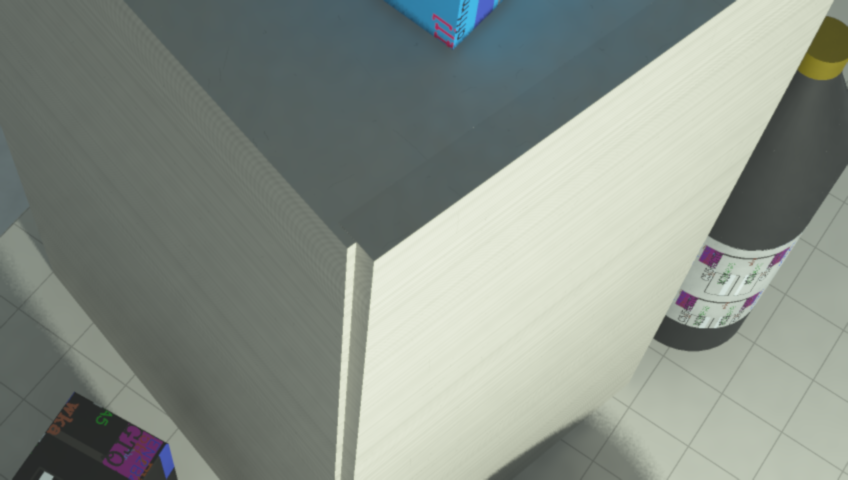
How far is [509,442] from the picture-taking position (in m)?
0.84

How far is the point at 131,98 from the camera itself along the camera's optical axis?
1.817 feet

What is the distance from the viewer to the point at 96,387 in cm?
95.2

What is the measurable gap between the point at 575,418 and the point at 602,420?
0.04 metres

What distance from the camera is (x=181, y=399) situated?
2.843ft

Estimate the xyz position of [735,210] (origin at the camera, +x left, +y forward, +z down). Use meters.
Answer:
(-0.180, 0.825, -0.017)

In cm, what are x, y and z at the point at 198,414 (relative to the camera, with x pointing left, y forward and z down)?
(13.4, 84.9, 10.4)

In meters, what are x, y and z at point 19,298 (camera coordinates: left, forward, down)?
(0.277, 0.977, 0.040)

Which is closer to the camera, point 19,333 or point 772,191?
point 772,191

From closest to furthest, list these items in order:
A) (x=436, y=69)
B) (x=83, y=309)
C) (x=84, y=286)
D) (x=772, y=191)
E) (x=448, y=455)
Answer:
(x=436, y=69) → (x=448, y=455) → (x=772, y=191) → (x=84, y=286) → (x=83, y=309)

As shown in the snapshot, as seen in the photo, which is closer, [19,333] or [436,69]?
[436,69]

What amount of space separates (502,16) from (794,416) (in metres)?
0.57

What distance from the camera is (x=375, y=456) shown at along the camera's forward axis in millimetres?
638

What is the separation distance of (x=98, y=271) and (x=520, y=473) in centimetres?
30.9

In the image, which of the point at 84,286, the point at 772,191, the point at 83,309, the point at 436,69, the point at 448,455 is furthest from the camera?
the point at 83,309

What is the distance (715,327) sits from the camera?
960 millimetres

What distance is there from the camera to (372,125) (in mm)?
472

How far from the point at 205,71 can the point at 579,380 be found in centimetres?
42.7

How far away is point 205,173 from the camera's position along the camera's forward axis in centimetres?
53.1

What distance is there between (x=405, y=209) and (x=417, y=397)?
0.17 meters

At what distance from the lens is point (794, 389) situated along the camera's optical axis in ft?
3.24

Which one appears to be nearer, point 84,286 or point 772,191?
point 772,191

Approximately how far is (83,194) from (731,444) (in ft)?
1.56
